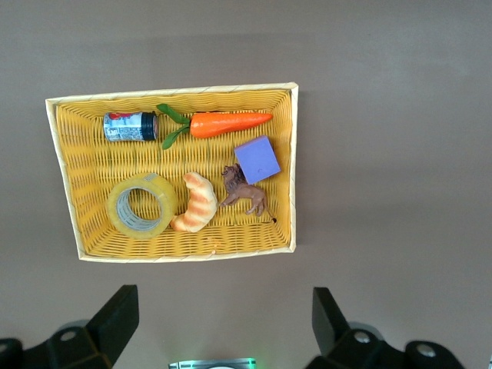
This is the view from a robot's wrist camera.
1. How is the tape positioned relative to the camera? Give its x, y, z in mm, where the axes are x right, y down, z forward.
[-140, 26, 511]
